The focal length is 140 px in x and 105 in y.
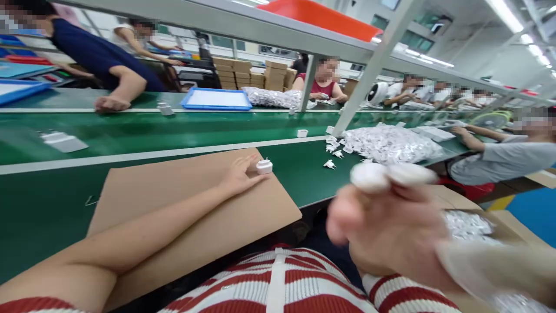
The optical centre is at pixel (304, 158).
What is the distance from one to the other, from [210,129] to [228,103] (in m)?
0.346

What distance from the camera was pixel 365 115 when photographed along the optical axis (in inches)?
60.27

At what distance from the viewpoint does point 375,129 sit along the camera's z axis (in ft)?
2.258

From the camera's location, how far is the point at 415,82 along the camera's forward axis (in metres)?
1.342

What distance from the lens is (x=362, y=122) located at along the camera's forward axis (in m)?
1.674

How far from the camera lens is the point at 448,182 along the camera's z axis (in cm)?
127.0

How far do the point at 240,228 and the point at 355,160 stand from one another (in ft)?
1.660

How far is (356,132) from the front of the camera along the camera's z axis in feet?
2.190

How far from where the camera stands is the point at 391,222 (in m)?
0.109

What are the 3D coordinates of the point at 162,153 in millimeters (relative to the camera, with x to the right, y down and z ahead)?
(-455, -22, 436)

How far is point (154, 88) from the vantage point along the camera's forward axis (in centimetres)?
192.5

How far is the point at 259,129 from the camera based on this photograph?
2.378 feet

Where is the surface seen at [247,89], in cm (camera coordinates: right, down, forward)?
(-41.9, -69.1, 101.6)

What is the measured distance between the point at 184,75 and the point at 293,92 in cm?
215.8

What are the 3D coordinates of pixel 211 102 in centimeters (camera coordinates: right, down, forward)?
(-54.5, -44.6, 80.9)
